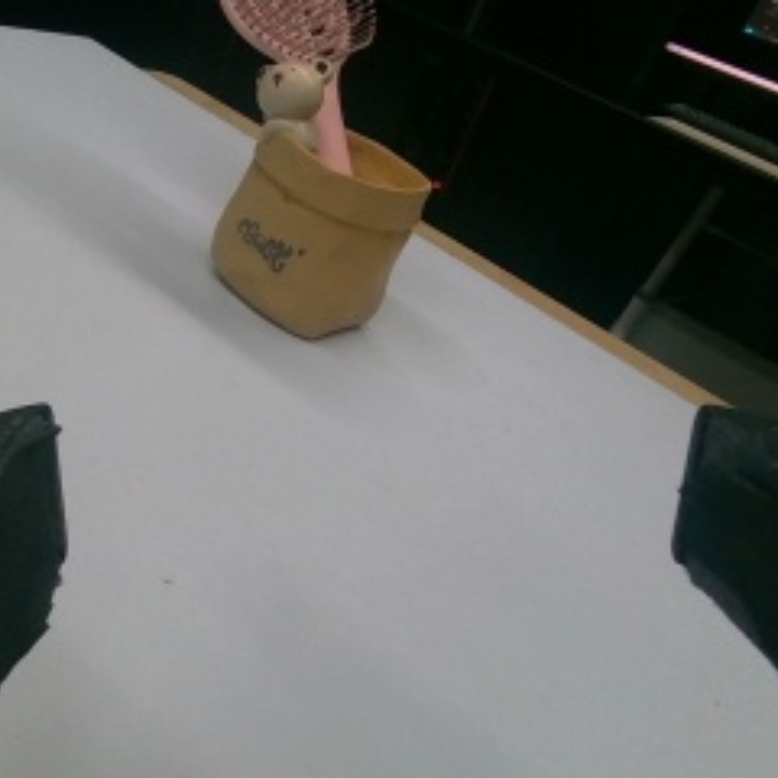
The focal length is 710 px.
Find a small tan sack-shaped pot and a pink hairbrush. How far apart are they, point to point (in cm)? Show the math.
Small tan sack-shaped pot: at (312, 228), depth: about 29.2 cm
Pink hairbrush: at (319, 37), depth: about 31.2 cm
Offset across the image: about 9.0 cm
Depth offset = 31.2 - 29.2 = 2.0 cm
Straight-line distance = sqrt(offset across the image^2 + depth offset^2) = sqrt(9.0^2 + 2.0^2) = 9.2 cm
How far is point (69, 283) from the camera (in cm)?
29.1
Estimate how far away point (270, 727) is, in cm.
16.5
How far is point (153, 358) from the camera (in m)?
0.269
